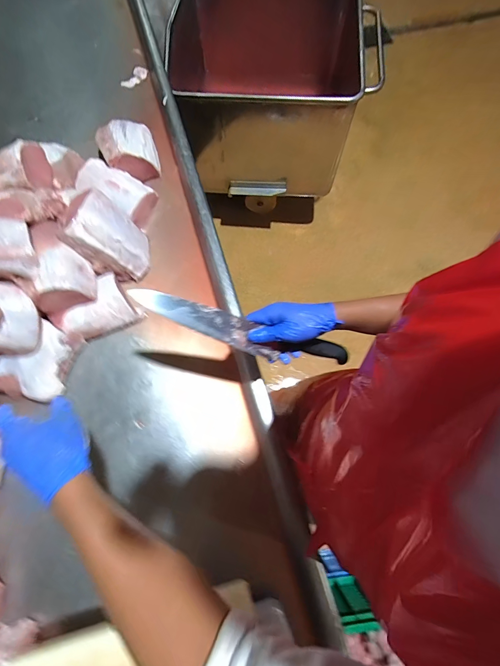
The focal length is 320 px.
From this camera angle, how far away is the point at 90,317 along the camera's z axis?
0.64 metres

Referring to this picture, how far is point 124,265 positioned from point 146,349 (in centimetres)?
18.2

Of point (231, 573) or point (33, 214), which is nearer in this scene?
point (231, 573)

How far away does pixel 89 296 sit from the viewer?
0.62 metres

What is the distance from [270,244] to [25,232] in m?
1.29

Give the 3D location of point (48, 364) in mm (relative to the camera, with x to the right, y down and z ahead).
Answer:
(-385, 61, 613)

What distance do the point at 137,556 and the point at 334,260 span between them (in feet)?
5.44

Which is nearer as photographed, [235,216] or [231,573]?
[231,573]

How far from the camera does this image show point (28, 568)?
0.58 metres

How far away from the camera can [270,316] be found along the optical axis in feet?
1.64

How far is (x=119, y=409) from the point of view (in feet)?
2.07

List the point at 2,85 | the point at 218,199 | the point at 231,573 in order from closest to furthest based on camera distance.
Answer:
the point at 231,573 < the point at 2,85 < the point at 218,199

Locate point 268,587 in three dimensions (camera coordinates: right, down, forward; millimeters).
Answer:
(31, 437, 549)

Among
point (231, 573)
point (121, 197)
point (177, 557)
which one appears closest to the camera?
point (177, 557)

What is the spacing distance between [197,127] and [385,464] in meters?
1.36

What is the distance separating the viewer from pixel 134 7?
0.97 meters

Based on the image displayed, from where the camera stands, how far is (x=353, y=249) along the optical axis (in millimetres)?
1750

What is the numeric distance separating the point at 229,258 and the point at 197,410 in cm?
117.2

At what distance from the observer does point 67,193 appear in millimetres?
707

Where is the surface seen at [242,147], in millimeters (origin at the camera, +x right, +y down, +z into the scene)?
(-32, -755, 1300)

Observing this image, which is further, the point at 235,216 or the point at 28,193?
the point at 235,216

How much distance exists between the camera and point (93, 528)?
0.31 meters
